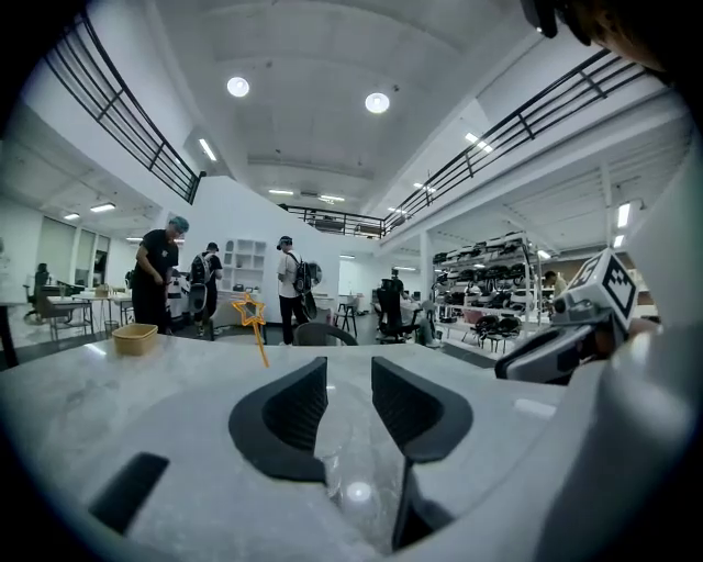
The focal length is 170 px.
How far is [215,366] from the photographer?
1.115ft

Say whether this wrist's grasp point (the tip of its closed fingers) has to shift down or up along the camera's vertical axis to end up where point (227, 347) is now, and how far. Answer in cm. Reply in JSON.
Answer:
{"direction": "down", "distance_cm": 18.8}

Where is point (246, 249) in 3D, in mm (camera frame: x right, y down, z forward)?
(-2266, -595, 3197)

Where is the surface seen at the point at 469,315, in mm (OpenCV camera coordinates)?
(2602, 851, 3201)

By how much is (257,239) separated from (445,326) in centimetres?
433.9

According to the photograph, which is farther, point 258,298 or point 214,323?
point 258,298

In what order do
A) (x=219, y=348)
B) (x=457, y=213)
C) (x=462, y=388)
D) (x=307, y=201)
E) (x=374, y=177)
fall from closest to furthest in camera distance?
(x=462, y=388) < (x=219, y=348) < (x=457, y=213) < (x=374, y=177) < (x=307, y=201)

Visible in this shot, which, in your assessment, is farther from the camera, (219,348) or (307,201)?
(307,201)

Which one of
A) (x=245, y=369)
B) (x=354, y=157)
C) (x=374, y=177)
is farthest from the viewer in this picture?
(x=374, y=177)

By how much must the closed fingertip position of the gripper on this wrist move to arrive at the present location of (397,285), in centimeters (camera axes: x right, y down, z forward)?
(65.9, 7.4, 231.5)

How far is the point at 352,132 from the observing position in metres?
4.10

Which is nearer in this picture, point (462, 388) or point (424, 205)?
point (462, 388)

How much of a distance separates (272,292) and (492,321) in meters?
4.09

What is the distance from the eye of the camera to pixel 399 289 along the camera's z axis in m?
2.41

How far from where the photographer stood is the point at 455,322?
10.277ft

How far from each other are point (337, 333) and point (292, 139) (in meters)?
6.02

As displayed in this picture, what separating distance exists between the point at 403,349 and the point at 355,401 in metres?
0.36

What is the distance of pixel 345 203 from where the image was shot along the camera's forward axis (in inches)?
286.14

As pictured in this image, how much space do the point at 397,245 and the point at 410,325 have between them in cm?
304.8

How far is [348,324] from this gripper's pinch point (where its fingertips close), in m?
3.72

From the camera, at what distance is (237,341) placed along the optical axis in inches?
50.25

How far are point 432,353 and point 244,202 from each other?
4391mm

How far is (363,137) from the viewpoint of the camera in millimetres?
4287

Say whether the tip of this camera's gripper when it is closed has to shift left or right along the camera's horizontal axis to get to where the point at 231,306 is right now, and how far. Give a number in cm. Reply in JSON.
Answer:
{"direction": "left", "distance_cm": 122.4}

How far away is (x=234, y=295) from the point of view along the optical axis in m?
2.98

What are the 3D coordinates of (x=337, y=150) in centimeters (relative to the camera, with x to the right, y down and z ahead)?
(-49.8, -435.3, 489.3)

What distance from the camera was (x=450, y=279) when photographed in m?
2.89
